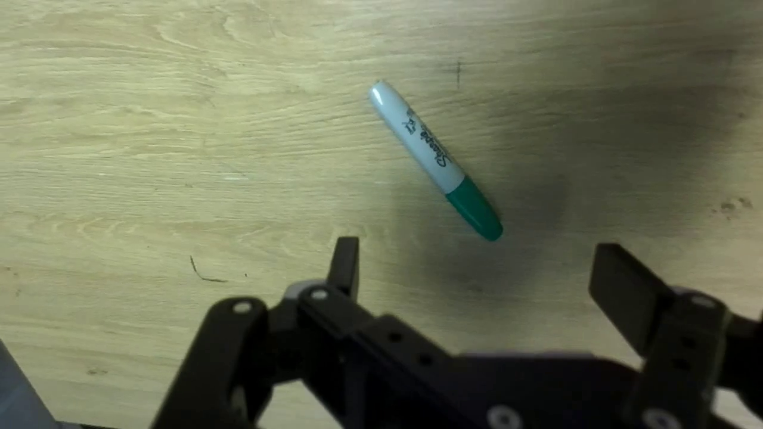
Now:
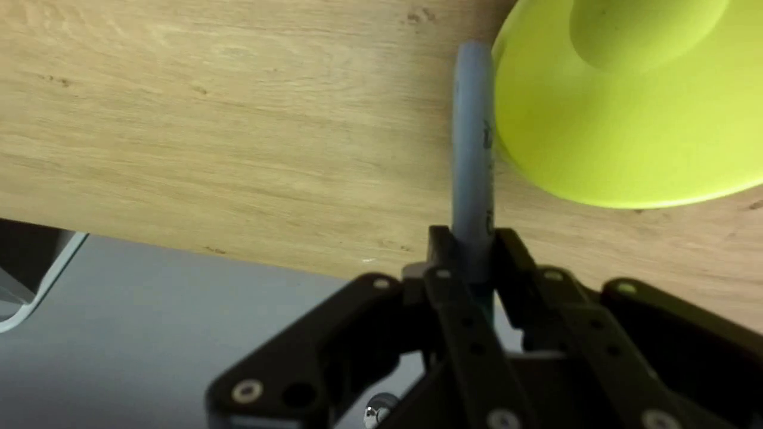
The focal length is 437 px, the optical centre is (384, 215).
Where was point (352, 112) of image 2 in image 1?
hidden
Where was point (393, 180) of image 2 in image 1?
hidden
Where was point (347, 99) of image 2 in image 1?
hidden
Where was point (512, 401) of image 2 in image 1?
on the gripper
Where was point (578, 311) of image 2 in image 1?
on the gripper
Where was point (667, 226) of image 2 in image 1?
out of view
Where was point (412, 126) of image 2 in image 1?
hidden
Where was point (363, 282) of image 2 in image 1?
on the gripper
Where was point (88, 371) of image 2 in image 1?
out of view
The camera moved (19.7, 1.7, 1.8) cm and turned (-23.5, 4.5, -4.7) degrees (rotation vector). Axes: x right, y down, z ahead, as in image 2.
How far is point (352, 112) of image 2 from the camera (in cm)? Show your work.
Same point in image 1: hidden, so can't triangulate
Estimated depth ≈ 33.9 cm
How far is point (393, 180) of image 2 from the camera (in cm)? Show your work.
Same point in image 1: hidden, so can't triangulate
Estimated depth ≈ 39.2 cm
